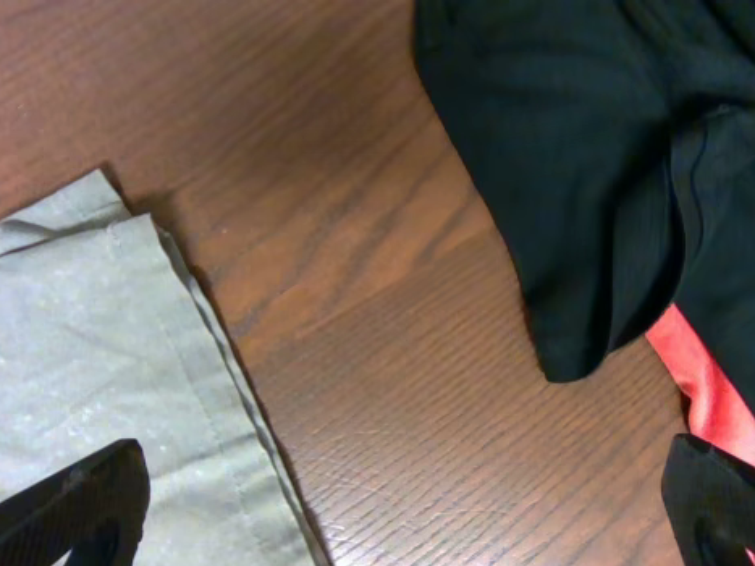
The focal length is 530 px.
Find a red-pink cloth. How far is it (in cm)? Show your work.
Location: (723, 422)
Endpoints: (689, 426), (738, 393)
Span in the image = sqrt((738 - 689)^2 + (426 - 393)^2) = 59 px
Actual span: about 2.8 cm
Distance = focal length * actual span / span in the image = 530 * 2.8 / 59 = 25.2 cm
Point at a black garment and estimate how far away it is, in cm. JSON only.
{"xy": [687, 131], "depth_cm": 23.6}
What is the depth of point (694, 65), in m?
0.26
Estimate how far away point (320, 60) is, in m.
0.25
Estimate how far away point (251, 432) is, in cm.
23.6
